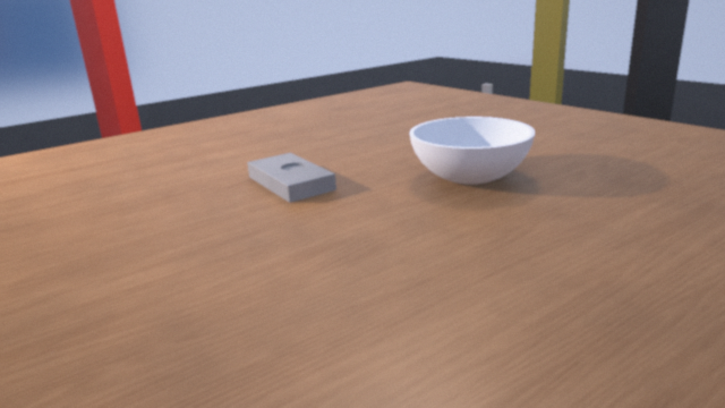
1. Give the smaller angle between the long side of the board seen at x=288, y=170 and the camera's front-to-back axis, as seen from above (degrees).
32
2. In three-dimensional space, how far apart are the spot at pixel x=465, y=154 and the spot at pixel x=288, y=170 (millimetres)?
147
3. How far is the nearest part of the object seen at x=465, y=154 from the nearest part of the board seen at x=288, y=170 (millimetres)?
67
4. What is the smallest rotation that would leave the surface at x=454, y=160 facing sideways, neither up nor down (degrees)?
19
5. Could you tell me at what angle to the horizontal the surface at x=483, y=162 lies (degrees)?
69
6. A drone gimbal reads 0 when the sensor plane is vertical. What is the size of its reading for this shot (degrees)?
22
